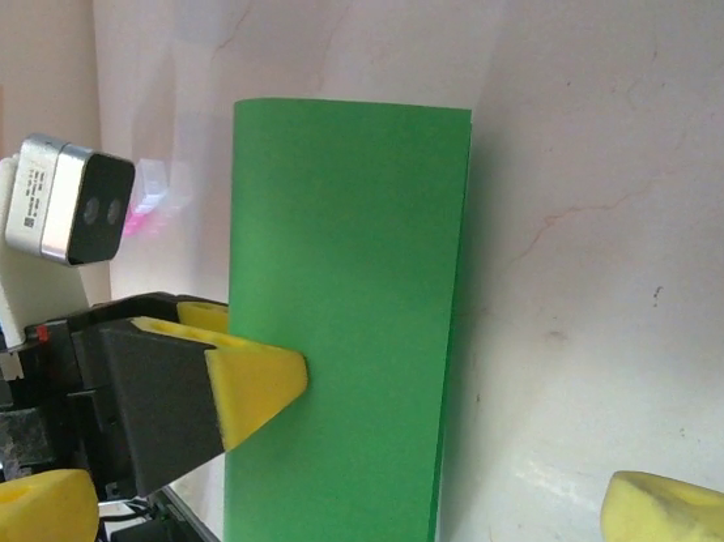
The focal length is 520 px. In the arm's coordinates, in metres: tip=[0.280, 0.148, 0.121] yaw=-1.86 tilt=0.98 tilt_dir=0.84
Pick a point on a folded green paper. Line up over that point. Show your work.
Folded green paper: at (332, 353)
Going straight down, the gripper lands at: (631, 400)
Offset right in the image ≈ -0.081 m
Offset up in the image ≈ 0.009 m
Image right, in the arm's axes = (cos(yaw), sin(yaw)) = (cos(-1.86), sin(-1.86)) = (-0.285, -0.958)
Image up, in the arm's axes = (-sin(yaw), cos(yaw)) = (0.958, -0.285)
Move = offset right * image right + offset up * image up = -0.081 * (-0.285, -0.958) + 0.009 * (0.958, -0.285) = (0.032, 0.075) m
Goal = tip + move = (0.280, 0.148) + (0.032, 0.075) = (0.312, 0.223) m
Length of the move = sqrt(0.032^2 + 0.075^2) = 0.082 m
Already lined up (within 0.02 m)? 0.082 >= 0.02, so no
